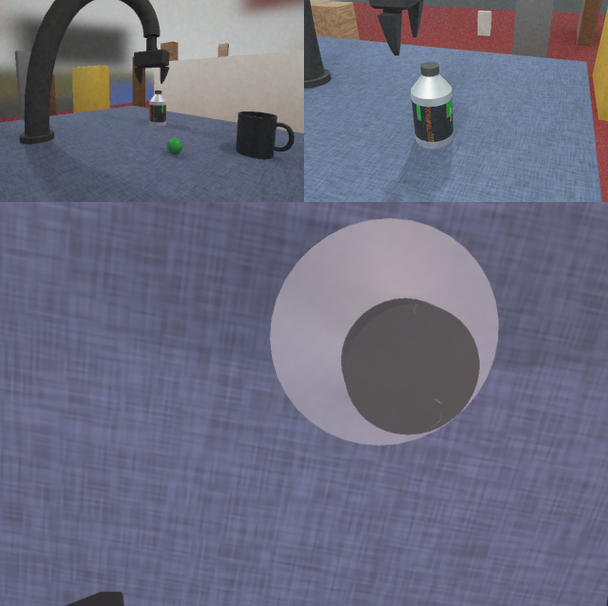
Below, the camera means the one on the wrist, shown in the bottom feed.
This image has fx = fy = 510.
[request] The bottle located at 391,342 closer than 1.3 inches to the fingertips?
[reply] No.
